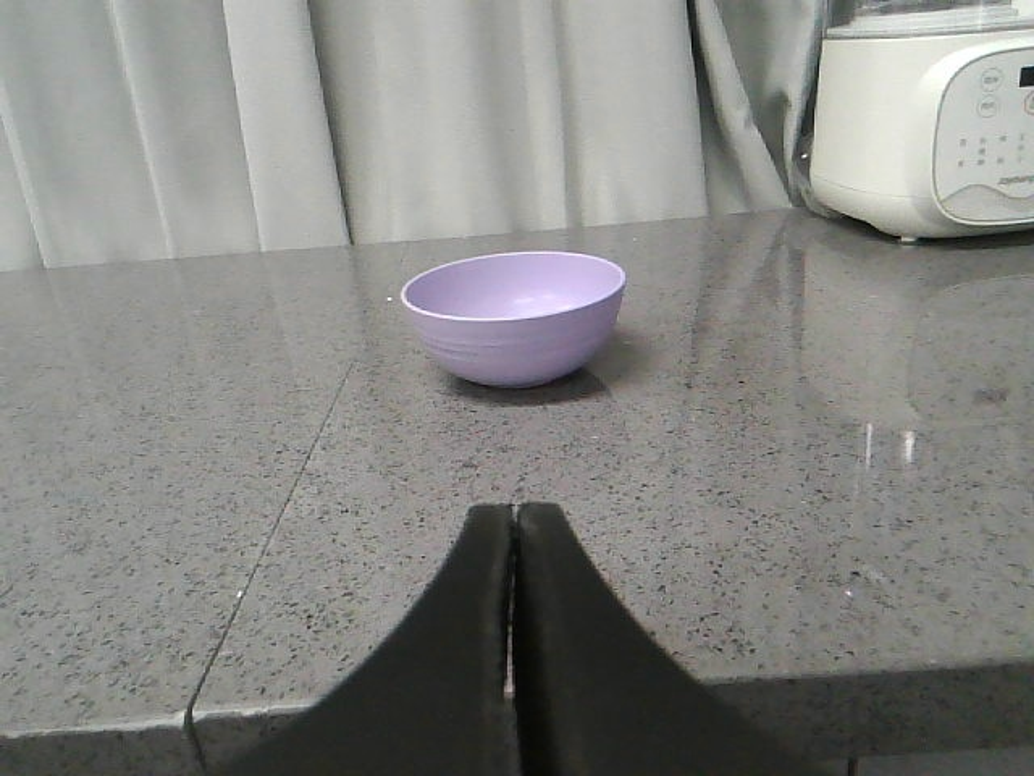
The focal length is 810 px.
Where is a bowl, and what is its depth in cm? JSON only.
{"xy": [482, 298], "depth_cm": 53.3}
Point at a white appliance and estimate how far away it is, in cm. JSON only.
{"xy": [924, 101], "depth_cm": 62.0}
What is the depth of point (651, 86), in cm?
80.9
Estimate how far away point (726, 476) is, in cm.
36.7
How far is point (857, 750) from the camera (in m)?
0.270
